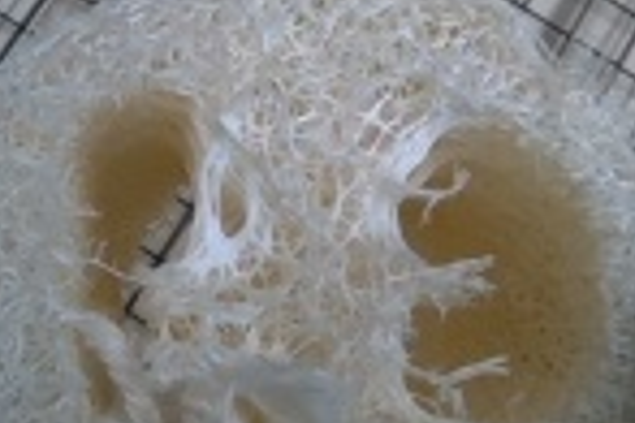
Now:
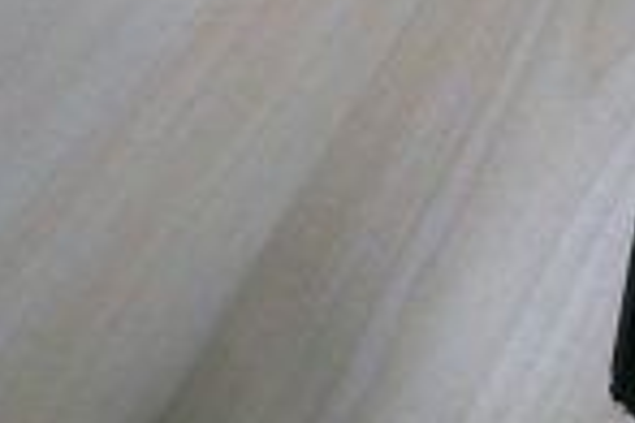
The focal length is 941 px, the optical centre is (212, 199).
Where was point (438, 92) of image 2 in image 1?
out of view
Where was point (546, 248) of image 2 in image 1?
out of view
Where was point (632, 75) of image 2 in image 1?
out of view
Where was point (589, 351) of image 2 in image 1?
out of view
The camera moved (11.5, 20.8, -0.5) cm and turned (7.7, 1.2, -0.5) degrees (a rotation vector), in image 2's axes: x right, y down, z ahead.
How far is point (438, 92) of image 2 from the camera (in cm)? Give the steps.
In image 1: out of view, so can't triangulate
Estimated depth: about 18.1 cm
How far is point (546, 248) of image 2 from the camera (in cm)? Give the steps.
In image 1: out of view, so can't triangulate
Estimated depth: about 17.5 cm
